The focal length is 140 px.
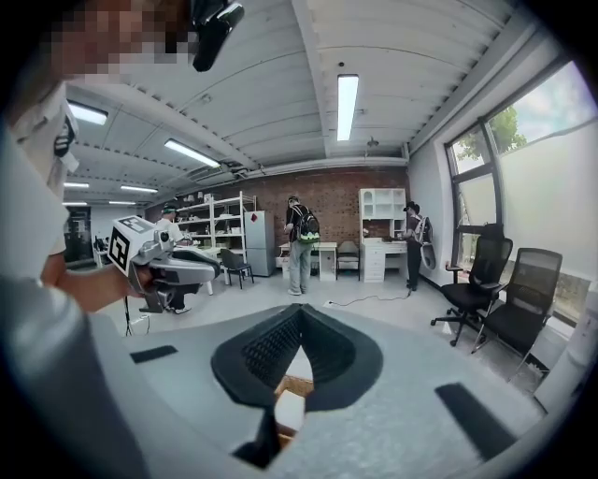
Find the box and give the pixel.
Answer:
(290, 384)

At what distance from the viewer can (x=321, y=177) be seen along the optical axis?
10.873 feet

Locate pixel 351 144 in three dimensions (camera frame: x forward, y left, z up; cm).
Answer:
(270.5, -116.5, 206.0)

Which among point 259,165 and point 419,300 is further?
point 259,165

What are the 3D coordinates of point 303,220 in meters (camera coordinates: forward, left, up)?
(2.018, -0.055, 0.245)

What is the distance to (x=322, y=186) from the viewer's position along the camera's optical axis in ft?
10.936

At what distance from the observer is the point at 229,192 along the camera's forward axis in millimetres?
3984

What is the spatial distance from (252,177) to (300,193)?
4.502ft

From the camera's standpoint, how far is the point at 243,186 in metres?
3.849

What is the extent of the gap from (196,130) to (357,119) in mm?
2671

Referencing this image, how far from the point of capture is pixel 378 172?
299.3cm

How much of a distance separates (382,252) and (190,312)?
349.5 centimetres

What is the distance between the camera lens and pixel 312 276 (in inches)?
126.57

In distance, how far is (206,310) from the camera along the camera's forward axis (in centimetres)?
180.4

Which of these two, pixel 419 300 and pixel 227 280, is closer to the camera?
pixel 419 300

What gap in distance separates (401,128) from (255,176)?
347.8cm

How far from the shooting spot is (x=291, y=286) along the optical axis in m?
2.327
